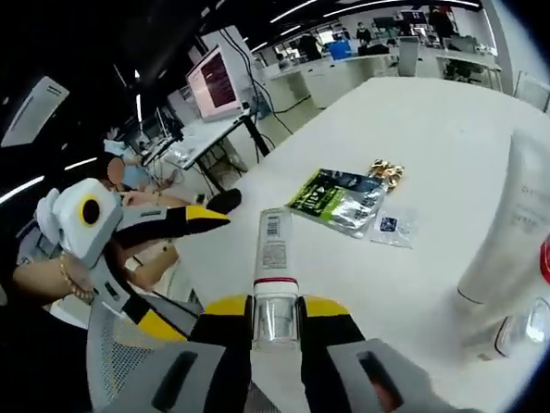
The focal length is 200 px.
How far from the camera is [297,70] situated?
2.502 m

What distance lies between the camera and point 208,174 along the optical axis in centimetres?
164.3

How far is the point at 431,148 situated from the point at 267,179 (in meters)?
0.385

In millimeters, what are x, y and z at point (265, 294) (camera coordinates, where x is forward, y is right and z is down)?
(110, -6, 53)

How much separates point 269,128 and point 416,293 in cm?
317.9

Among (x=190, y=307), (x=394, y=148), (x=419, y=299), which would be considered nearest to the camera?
(x=419, y=299)

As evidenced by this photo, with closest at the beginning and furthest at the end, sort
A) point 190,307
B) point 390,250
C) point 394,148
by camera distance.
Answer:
point 390,250 → point 190,307 → point 394,148

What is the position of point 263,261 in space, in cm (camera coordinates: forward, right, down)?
(13.0, -0.8, 3.8)

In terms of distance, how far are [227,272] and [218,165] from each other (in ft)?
7.001

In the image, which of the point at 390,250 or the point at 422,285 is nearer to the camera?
the point at 422,285

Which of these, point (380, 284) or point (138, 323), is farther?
point (380, 284)

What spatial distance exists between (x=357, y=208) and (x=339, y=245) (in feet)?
0.225

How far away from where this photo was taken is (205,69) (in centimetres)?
52.5

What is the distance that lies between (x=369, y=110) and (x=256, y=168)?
1.326ft

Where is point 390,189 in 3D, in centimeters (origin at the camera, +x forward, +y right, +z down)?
(28.1, 18.8, -2.9)

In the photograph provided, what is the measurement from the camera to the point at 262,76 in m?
2.987

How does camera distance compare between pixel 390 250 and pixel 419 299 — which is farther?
pixel 390 250

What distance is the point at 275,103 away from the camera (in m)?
3.265

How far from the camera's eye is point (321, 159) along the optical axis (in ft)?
1.407

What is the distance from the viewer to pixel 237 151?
202.1cm

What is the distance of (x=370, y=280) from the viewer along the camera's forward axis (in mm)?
203

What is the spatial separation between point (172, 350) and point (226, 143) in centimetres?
216.6

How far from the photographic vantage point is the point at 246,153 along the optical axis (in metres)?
2.079
